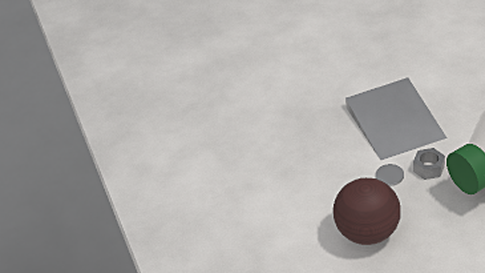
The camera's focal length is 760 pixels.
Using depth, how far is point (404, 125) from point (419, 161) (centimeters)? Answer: 4.6 centimetres.
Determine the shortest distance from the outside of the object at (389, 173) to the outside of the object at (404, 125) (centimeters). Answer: 0.7 centimetres.
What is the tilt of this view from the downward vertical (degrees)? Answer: 48°.
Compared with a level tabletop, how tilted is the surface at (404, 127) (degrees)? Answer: 9°.
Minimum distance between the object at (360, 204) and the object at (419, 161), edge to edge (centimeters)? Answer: 4.0 centimetres.
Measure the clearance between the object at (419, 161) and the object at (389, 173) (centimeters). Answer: 0.6 centimetres.
